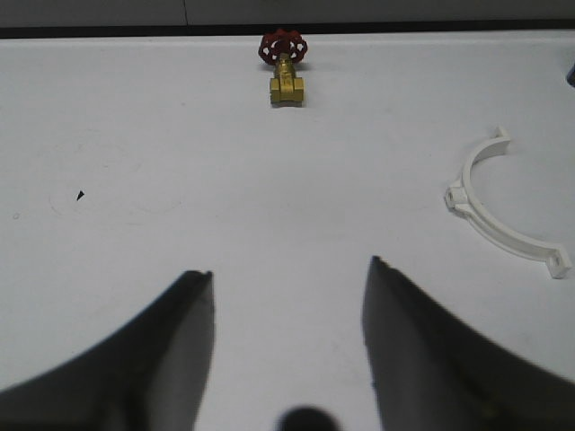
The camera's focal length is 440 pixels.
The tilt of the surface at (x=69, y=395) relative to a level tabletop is 50°.
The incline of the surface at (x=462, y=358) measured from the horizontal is 45°.
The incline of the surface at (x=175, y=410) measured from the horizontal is 85°.
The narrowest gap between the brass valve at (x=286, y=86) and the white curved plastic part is 6.6 in.
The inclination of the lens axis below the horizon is 56°.
